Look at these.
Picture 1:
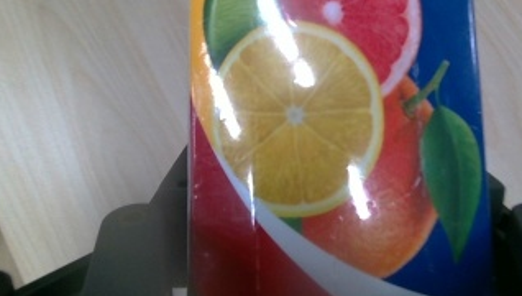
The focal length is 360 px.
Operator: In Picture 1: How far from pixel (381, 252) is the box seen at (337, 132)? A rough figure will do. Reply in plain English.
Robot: About 2 centimeters.
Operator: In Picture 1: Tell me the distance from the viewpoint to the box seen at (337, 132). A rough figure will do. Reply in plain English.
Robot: The box seen at (337, 132) sits about 6 centimeters away.
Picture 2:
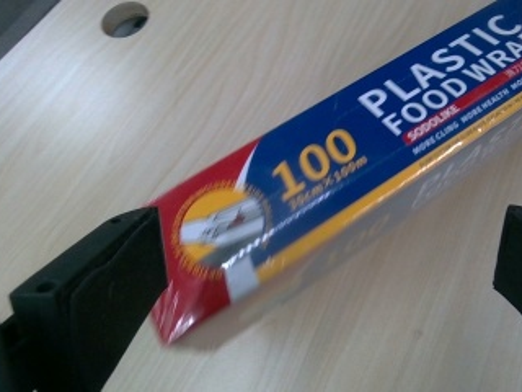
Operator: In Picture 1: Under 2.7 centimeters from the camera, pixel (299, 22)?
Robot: no
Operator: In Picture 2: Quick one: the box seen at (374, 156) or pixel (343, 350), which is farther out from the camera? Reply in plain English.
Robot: It's pixel (343, 350).
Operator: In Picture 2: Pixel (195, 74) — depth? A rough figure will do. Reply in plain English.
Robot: Somewhere near 32 centimeters.
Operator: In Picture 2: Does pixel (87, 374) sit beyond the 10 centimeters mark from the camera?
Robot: no
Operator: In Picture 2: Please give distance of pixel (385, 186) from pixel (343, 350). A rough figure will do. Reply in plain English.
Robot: Looks like 14 centimeters.
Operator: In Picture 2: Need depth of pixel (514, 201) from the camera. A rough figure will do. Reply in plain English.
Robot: Its depth is about 24 centimeters.
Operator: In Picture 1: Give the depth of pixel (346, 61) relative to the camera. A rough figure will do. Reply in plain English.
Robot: Its depth is about 6 centimeters.
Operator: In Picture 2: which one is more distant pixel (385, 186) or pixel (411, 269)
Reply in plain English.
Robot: Pixel (411, 269) is farther.
